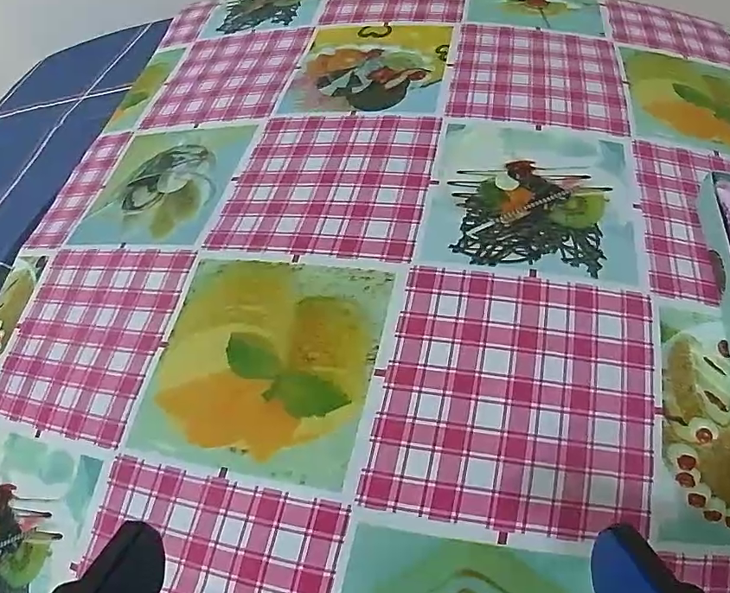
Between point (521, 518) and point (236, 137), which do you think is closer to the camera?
point (521, 518)

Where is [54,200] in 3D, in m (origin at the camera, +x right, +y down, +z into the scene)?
(-0.245, -0.085, 0.367)

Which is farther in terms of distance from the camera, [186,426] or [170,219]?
[170,219]

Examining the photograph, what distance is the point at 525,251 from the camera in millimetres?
260

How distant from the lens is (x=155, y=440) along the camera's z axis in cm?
23.1

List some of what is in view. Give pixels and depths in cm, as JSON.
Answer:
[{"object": "checked tablecloth", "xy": [291, 269], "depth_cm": 27.7}]

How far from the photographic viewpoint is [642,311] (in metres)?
0.23

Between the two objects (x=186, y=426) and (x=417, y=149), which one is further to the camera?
(x=417, y=149)

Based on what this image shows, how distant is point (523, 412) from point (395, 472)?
59 mm

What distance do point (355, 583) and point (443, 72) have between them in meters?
0.33

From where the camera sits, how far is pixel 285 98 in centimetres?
36.9

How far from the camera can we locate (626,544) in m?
0.09

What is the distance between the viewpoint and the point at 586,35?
0.36 meters

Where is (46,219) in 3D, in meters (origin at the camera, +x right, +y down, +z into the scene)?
(-0.243, -0.068, 0.355)

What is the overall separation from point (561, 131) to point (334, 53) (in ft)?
0.62

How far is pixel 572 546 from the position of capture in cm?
17.6

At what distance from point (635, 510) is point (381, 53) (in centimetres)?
35.0

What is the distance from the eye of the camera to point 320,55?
1.289ft
